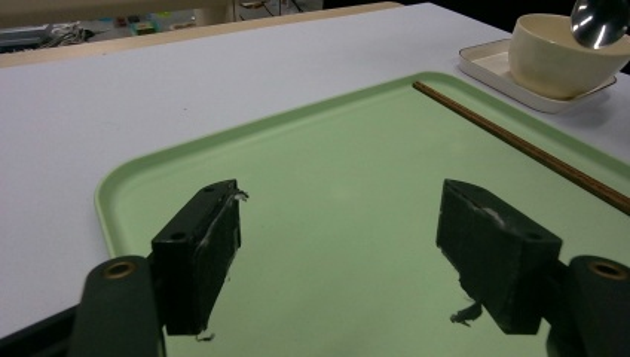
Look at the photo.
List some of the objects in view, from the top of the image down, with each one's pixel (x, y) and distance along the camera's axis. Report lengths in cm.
1. cream bowl: [544, 57], 33.7 cm
2. white rectangular plate: [488, 63], 43.6 cm
3. brown wooden chopstick: [617, 200], 25.5 cm
4. green tray: [339, 255], 20.3 cm

